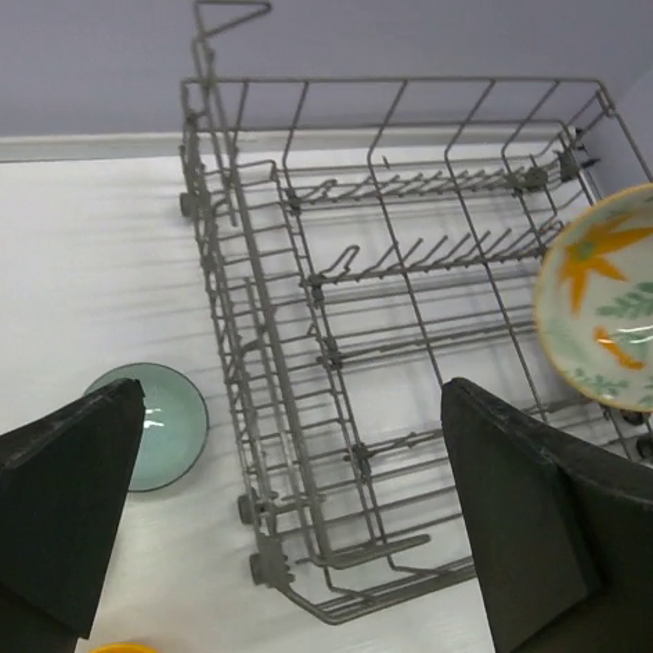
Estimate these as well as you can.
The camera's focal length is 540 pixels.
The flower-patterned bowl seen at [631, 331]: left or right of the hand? Right.
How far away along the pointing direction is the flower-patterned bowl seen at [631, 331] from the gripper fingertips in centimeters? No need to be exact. 11 centimeters.
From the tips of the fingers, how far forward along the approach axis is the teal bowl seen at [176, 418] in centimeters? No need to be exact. 17 centimeters.
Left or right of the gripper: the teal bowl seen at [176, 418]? Left.
